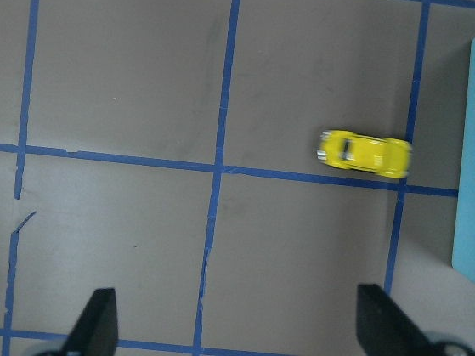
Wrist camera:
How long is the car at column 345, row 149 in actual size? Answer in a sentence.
The real-world length of the car at column 345, row 149 comes to approximately 105 mm.
